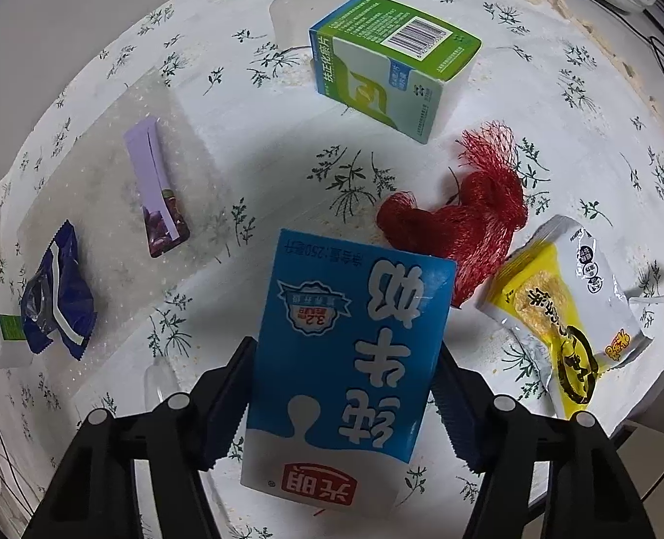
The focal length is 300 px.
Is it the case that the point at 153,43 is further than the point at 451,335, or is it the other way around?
the point at 153,43

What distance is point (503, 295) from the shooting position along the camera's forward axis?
12.0cm

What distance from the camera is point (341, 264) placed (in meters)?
0.101

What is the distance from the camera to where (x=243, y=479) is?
99 millimetres

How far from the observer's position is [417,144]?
147 millimetres

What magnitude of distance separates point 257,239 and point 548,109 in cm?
20.3

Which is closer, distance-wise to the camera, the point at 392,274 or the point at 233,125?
the point at 392,274

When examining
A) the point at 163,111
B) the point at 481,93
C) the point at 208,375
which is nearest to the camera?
the point at 208,375

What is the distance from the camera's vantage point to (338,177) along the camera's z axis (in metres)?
0.150

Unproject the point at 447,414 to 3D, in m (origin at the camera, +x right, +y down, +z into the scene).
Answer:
(0.038, 0.048, 0.086)

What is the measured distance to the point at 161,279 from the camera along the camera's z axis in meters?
0.157

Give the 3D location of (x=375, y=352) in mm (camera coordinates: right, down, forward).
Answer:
(15, 28, 98)

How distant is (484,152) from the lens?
12.2 centimetres

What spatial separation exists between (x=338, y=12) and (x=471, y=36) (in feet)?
0.221

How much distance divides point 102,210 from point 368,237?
0.191 metres

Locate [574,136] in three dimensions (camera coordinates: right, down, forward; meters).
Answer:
(0.159, -0.088, 0.135)

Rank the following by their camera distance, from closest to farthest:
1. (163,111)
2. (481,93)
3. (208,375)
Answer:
1. (208,375)
2. (481,93)
3. (163,111)

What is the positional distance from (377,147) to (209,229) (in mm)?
101

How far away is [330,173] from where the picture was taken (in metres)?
0.151

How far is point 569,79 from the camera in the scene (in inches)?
5.47

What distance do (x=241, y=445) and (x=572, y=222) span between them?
0.214 metres

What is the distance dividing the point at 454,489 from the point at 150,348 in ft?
0.632

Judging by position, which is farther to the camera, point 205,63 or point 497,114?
point 205,63
